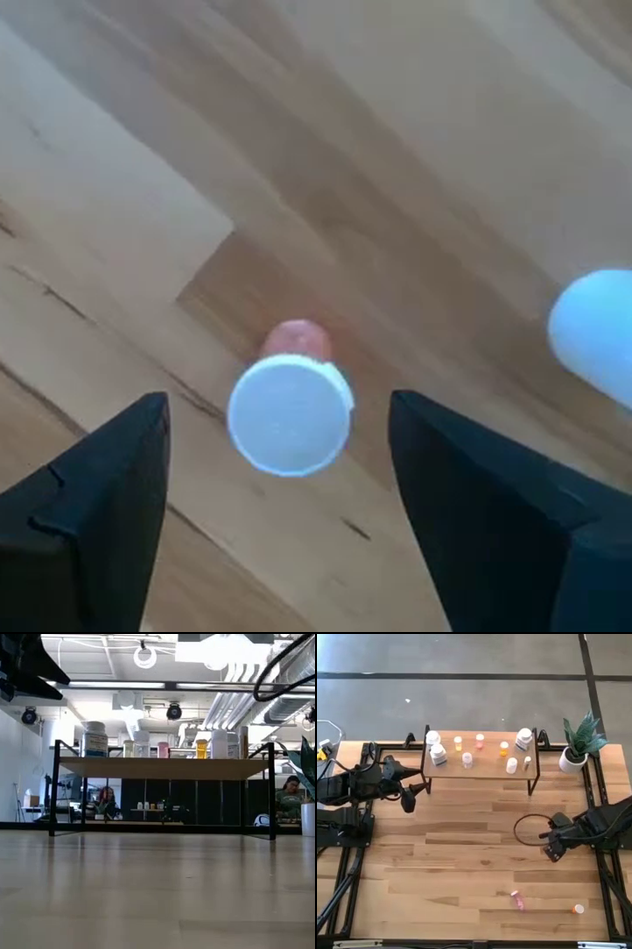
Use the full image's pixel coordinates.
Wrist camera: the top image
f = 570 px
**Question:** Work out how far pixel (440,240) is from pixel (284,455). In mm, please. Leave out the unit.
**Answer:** 90

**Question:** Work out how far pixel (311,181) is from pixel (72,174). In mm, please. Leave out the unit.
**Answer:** 77

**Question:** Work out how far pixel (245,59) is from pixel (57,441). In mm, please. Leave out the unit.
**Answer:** 142

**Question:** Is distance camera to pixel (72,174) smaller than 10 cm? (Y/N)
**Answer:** N

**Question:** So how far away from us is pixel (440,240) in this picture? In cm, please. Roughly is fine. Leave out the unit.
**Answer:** 18

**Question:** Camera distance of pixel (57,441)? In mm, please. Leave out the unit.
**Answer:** 190

